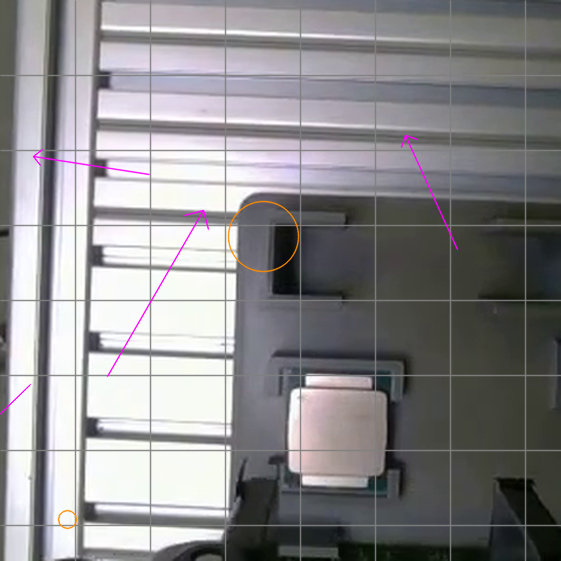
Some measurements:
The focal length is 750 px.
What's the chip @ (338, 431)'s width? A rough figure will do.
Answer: 4cm
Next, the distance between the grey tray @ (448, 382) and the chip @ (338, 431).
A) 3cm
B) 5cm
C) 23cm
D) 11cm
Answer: B
